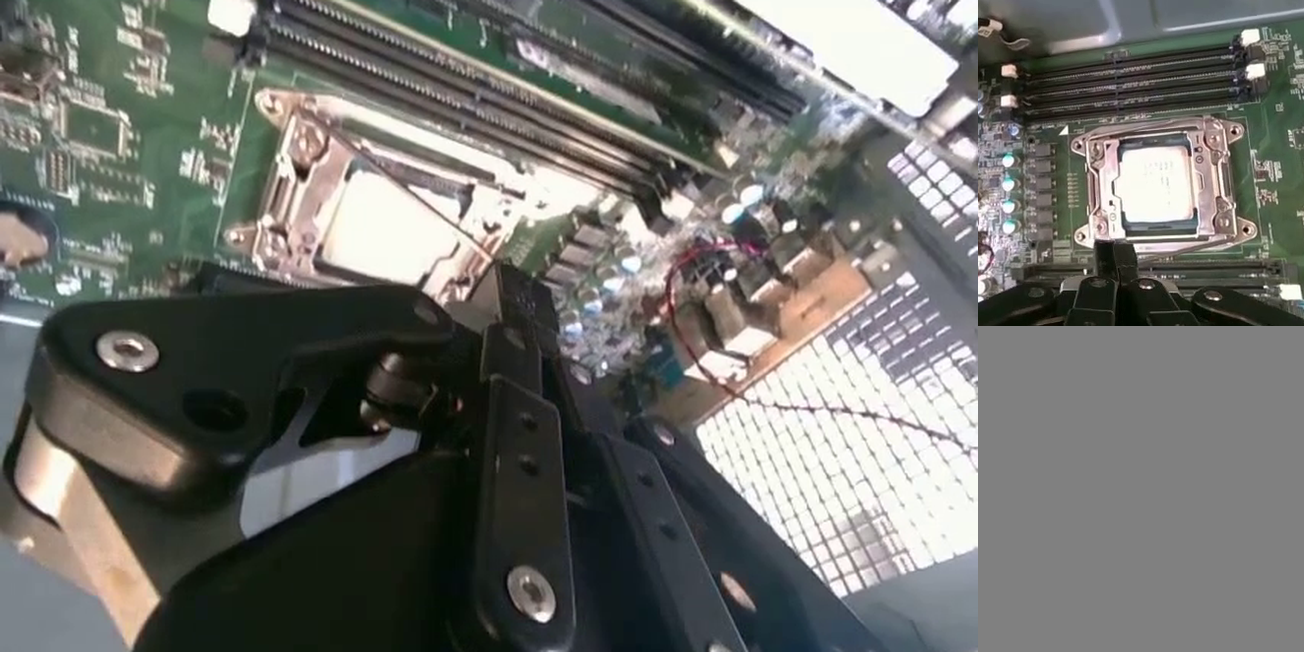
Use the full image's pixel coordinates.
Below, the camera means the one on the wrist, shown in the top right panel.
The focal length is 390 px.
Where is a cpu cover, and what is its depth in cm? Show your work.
Pixel: (1215, 193)
Opposite edges: (1152, 121), (1167, 254)
Size in pixels = √((1167 - 1152)² + (254 - 121)²) = 134 px
Actual size ≈ 7.6 cm
Depth = focal length × actual size / size in pixels = 390 × 7.6 / 134 = 22.1 cm
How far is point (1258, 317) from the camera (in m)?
0.095
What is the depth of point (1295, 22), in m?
0.225
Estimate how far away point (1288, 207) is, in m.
0.210
